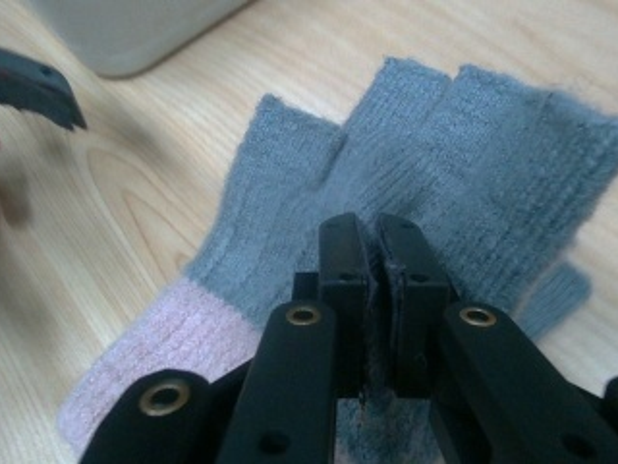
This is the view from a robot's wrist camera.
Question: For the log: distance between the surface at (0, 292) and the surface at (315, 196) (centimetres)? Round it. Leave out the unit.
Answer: 17

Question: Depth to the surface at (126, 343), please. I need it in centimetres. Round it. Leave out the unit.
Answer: 17

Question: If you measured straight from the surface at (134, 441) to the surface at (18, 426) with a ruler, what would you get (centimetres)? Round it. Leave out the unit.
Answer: 16

